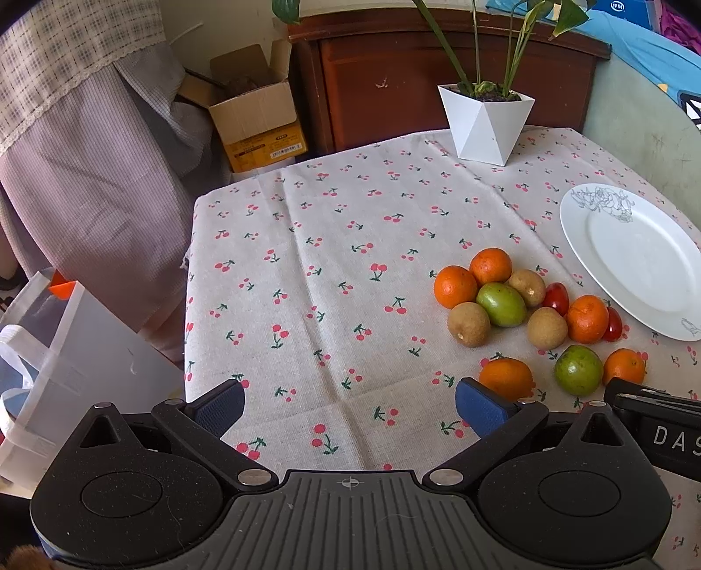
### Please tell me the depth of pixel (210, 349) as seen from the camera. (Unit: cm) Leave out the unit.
21.3

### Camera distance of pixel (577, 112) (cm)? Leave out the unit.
38.5

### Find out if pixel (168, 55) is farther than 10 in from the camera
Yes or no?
Yes.

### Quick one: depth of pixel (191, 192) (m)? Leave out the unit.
0.436

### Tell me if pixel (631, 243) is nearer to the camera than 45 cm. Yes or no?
Yes.

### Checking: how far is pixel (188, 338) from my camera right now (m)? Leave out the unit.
0.223

